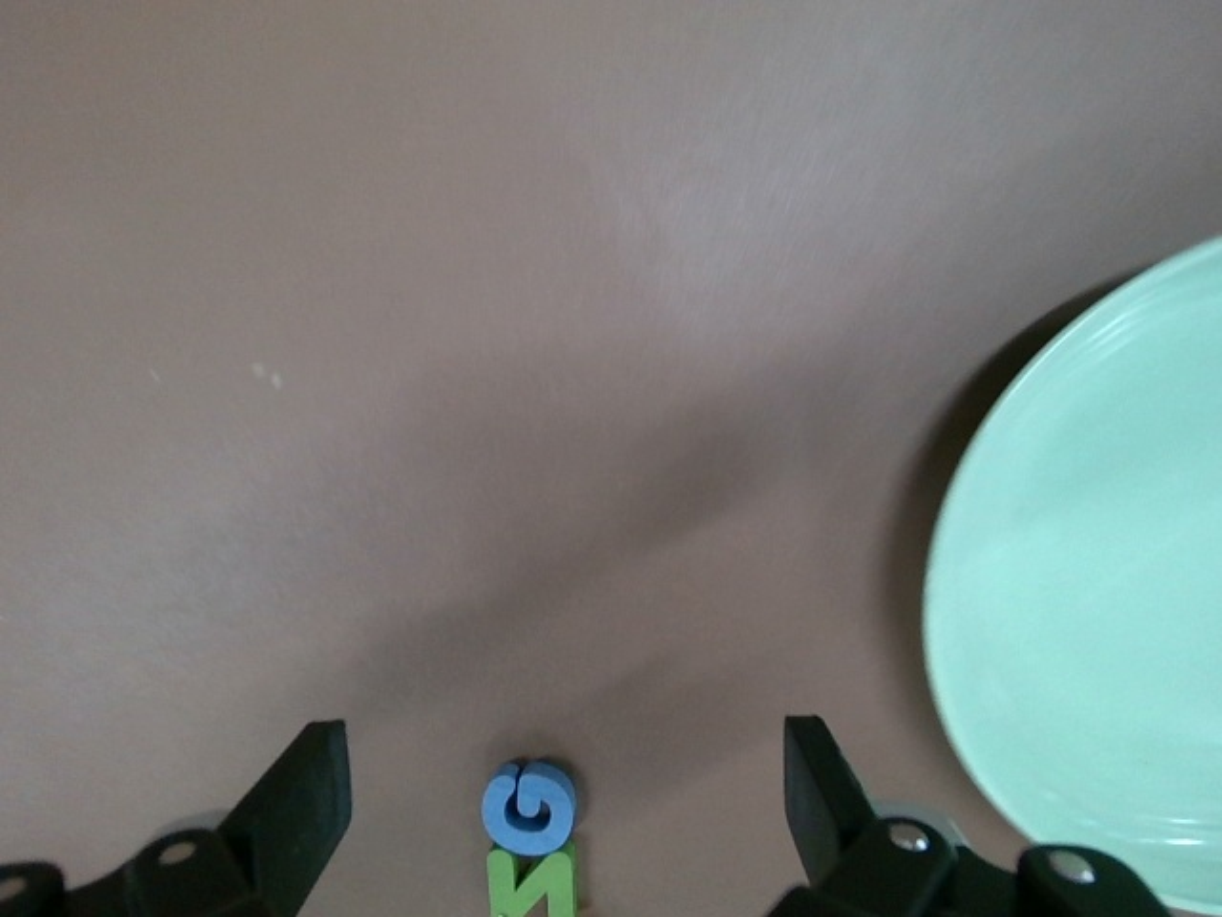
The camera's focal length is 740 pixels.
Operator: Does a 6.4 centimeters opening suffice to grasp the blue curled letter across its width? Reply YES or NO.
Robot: YES.
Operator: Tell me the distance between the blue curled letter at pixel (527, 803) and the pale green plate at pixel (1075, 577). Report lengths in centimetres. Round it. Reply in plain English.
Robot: The distance from the blue curled letter at pixel (527, 803) to the pale green plate at pixel (1075, 577) is 19 centimeters.
